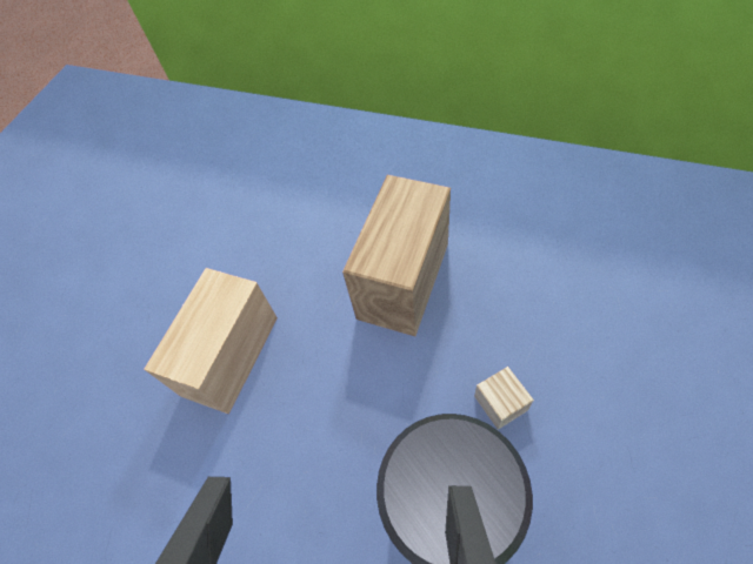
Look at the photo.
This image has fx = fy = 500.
- The can at x=445, y=463 closer than 0.06 m to the fingertips?
- No
- The block at x=214, y=341 closer than 0.11 m to the fingertips?
- No
- The block at x=502, y=397 closer than 0.37 m to the fingertips?
- Yes
- The block at x=399, y=254 closer than 0.1 m to the fingertips?
- No
- The point at x=278, y=534 closer than 0.5 m to the fingertips?
- Yes
